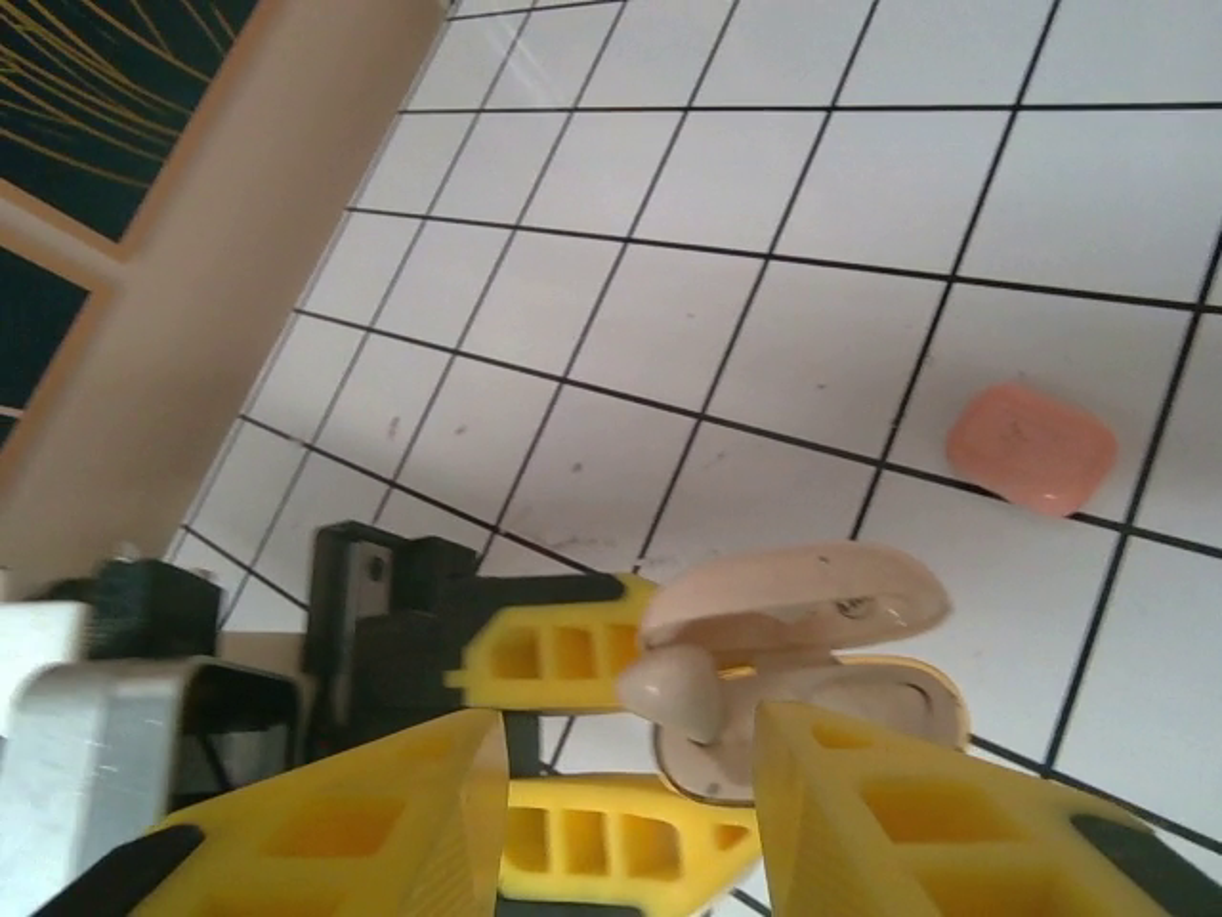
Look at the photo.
If the earbud @ (673, 686) and the tile @ (1104, 199) were packed into a tray keeping their left-to-right order from the photo, which end would the tile @ (1104, 199) go in, right or left?
right

If a plate must go to the right of both the pink block @ (1020, 444) and the earbud @ (673, 686) in the image, which one must it go beside, the earbud @ (673, 686) or the pink block @ (1020, 444)?
the pink block

If the lens is focused on the earbud @ (673, 686), should I tell the photographer to turn the focus nearer or farther to sharpen the tile @ (1104, 199)?
farther

Which would hide a larger part of the camera image when carried close to the lens, the earbud @ (673, 686) or the pink block @ (1020, 444)?
the pink block

In a left-to-right mirrored copy of this picture, which half holds the pink block @ (1020, 444): left or right?
left

